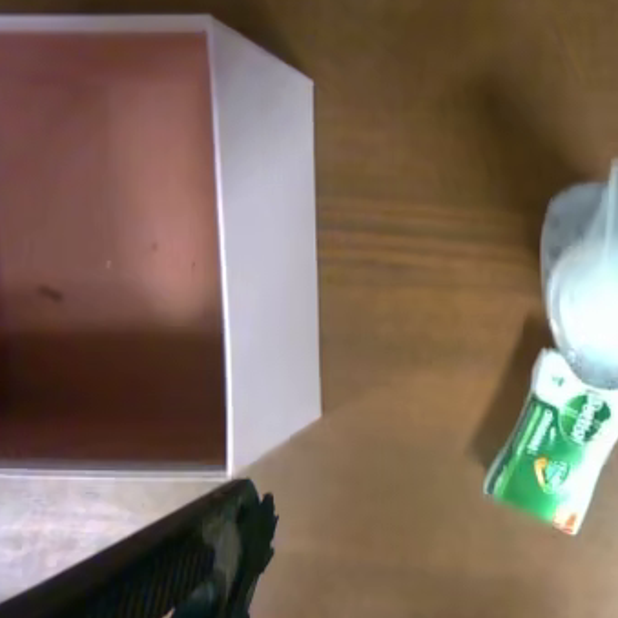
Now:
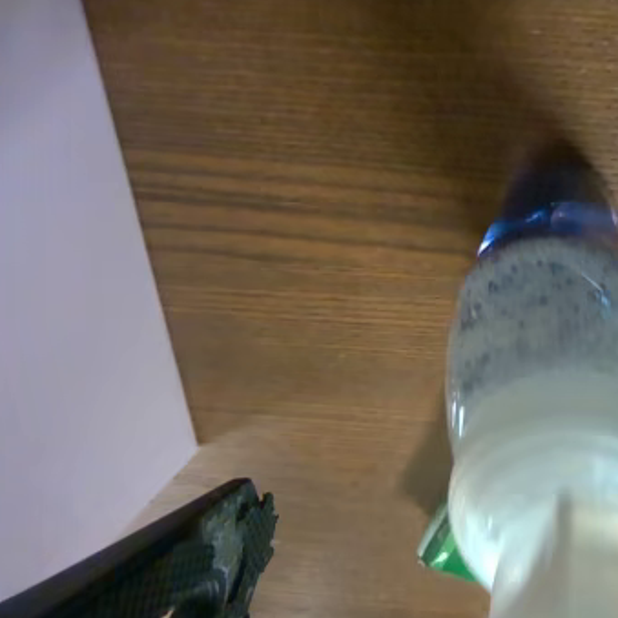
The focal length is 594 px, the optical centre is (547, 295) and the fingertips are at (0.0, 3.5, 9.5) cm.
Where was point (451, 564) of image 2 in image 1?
[510, 492]
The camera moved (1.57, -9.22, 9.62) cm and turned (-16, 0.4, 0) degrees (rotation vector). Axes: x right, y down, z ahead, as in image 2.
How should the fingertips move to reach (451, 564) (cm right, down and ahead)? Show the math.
In image 1: (510, 492)
Lens distortion: small
With the camera's turn undone = (510, 492) rotated by (16, -0.4, 0) degrees = (508, 319)
Disparity in y = 319 - 564 = -245 px
Pixels from centre = 319 - 295 = 24 px
Depth = (focal length * move down - pixels from centre * move ahead) / disparity = (594 * (-9.22) - 24 * 9.62) / (-245) = (-5476.68 - 230.88) / (-245) = -5707.56 / (-245) = 23.3 cm
Right of the camera = (x - centre x) * depth / focal length = (451 - 547) * 23.3 / 594 = -3.8 cm
Down from the camera = (y - centre y) * depth / focal length = (564 - 295) * 23.3 / 594 = 10.6 cm
Offset = (right, down, depth) - fingertips = (-3.8, 10.6, 23.3) - (0.0, 3.5, 9.5) = (-3.8, 7.1, 13.8) cm
Between the fingers? no
